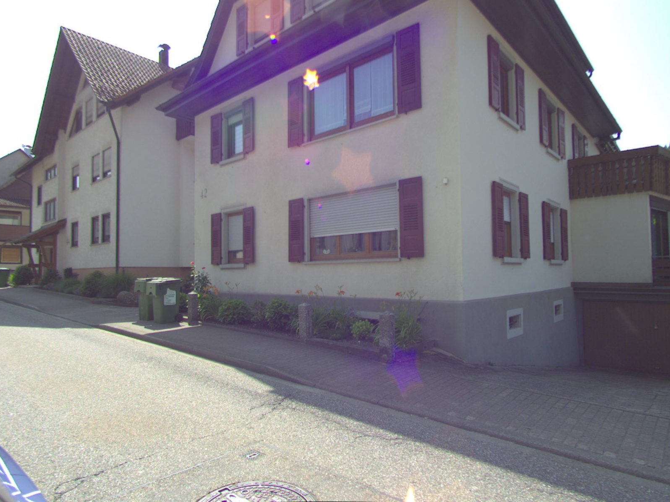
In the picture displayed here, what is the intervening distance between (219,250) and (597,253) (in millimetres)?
11441

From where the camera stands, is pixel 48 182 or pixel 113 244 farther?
pixel 48 182

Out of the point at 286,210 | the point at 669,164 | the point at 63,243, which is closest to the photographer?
the point at 286,210

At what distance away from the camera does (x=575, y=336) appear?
498 inches

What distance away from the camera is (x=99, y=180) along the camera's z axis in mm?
18801

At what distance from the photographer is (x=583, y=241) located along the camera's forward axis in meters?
13.1

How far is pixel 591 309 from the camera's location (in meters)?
13.1

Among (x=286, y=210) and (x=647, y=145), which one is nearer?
(x=286, y=210)

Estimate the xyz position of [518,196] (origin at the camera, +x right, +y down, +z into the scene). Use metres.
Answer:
(4.17, -1.19, 9.55)

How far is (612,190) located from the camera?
12586 millimetres

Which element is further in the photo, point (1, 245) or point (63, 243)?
point (1, 245)

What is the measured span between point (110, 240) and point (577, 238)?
700 inches

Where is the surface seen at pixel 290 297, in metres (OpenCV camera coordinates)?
(-1.08, 1.09, 10.10)

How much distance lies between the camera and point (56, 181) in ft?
72.4

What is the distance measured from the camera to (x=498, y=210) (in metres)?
8.38

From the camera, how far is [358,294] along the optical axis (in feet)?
28.9

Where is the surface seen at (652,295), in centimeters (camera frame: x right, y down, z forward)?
(898, 123, 1195)

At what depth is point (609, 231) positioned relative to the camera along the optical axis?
1266 centimetres

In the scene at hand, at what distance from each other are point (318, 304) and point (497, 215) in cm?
420

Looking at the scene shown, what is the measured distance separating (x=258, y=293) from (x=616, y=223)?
10687 millimetres

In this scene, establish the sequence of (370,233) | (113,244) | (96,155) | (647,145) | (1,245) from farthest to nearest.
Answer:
(1,245)
(96,155)
(113,244)
(647,145)
(370,233)

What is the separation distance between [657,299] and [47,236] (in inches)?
1078

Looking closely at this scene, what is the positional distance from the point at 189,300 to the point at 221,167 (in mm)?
3912
